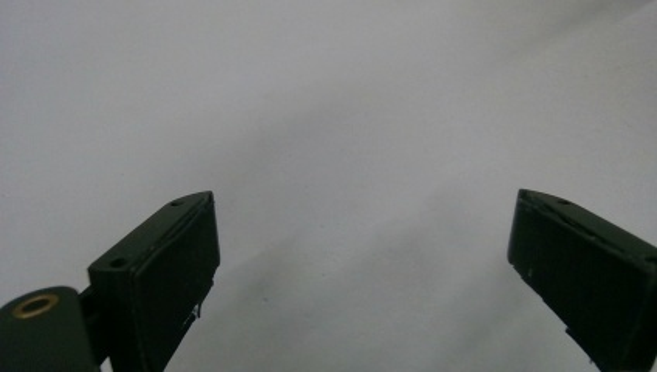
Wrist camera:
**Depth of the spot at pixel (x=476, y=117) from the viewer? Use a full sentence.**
From where the picture was taken, the spot at pixel (x=476, y=117) is about 15.5 cm away.

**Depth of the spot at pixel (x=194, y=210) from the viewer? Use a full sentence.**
From where the picture was taken, the spot at pixel (x=194, y=210) is about 8.1 cm away.

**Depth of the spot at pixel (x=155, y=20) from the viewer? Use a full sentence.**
From where the picture was taken, the spot at pixel (x=155, y=20) is about 19.8 cm away.

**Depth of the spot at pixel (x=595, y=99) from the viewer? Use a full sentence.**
From where the picture was taken, the spot at pixel (x=595, y=99) is about 15.9 cm away.

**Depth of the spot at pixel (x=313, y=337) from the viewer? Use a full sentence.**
From where the picture was taken, the spot at pixel (x=313, y=337) is about 11.0 cm away.

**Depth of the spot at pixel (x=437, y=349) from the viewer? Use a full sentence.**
From where the picture was taken, the spot at pixel (x=437, y=349) is about 10.7 cm away.

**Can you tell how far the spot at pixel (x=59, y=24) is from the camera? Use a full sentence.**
In camera coordinates, the spot at pixel (x=59, y=24) has a depth of 19.9 cm.

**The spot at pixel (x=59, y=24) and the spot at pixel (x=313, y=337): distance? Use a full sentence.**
The real-world distance between the spot at pixel (x=59, y=24) and the spot at pixel (x=313, y=337) is approximately 23.1 cm.

